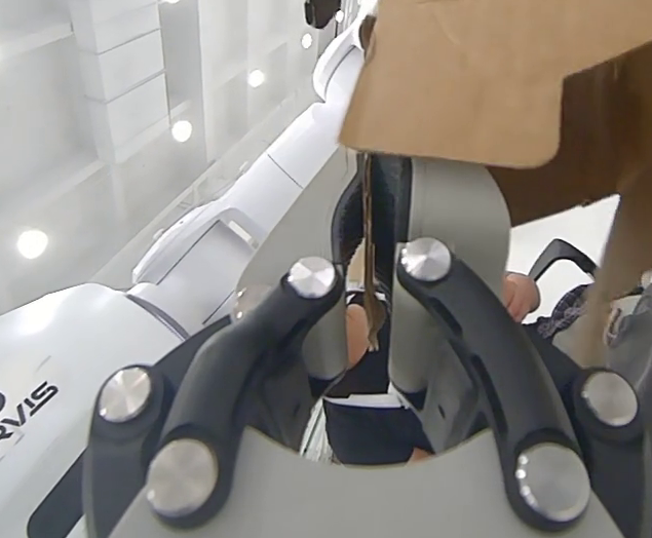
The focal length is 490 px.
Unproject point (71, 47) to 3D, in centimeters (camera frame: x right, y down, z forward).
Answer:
(-215.8, -181.4, 401.6)

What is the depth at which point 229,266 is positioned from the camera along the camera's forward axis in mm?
542

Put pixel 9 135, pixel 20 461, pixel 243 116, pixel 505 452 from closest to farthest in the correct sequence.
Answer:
pixel 505 452 → pixel 20 461 → pixel 9 135 → pixel 243 116

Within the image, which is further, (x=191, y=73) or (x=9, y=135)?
(x=191, y=73)

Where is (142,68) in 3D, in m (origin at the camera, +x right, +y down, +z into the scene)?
(-1.705, -1.801, 4.385)

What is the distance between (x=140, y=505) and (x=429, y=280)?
0.048 metres

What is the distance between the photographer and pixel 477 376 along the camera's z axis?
0.243ft

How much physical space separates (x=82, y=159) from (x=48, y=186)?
0.355 meters

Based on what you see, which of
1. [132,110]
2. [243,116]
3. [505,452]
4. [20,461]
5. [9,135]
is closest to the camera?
[505,452]

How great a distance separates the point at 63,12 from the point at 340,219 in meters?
4.746

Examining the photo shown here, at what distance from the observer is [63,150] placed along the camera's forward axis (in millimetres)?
4377

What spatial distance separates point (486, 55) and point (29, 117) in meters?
4.766

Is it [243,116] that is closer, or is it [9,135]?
[9,135]

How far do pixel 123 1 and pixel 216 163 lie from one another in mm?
2028

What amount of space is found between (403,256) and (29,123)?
4776 millimetres

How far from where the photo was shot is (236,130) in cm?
567.1

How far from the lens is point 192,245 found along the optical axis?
20.72 inches

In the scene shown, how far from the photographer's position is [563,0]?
79mm

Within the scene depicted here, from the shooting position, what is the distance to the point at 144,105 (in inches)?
180.42

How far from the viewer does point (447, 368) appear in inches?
3.40

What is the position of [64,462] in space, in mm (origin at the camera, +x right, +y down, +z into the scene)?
(-155, 112, 343)

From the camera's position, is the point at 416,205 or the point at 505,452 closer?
the point at 505,452

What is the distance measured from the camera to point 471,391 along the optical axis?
78 mm
